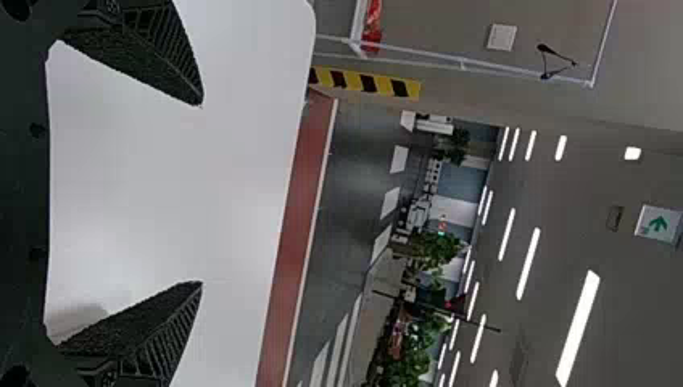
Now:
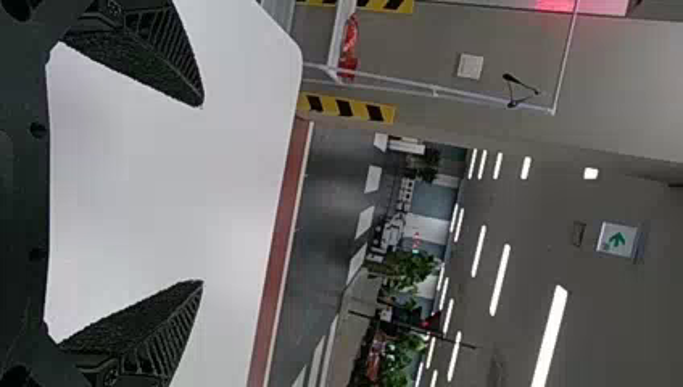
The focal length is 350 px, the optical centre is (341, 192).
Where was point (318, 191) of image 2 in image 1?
[342, 170]
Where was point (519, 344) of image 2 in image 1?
[546, 329]
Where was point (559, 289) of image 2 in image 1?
[591, 275]
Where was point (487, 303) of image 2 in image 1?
[514, 288]
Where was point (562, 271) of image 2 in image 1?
[596, 255]
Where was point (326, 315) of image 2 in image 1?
[349, 293]
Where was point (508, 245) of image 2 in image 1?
[538, 229]
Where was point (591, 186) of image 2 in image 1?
[631, 167]
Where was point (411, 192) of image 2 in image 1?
[438, 174]
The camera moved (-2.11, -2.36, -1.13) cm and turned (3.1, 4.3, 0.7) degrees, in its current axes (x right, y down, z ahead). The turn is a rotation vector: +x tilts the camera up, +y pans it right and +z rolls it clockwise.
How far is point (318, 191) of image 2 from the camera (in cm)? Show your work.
Same point in image 1: (342, 170)
Lens distortion: small
With the camera's turn undone = (342, 170) rotated by (-3.1, -4.3, -0.7) degrees = (316, 189)
Disparity in x = 316 - 318 = -2 px, too small to triangulate
Depth by eye ≈ 392.2 cm
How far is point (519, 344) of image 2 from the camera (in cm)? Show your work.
Same point in image 1: (546, 329)
Lens distortion: small
With the camera's turn undone = (546, 329) rotated by (-3.1, -4.3, -0.7) degrees = (518, 343)
Disparity in x = 518 - 519 = -1 px, too small to triangulate
Depth by eye ≈ 456.2 cm
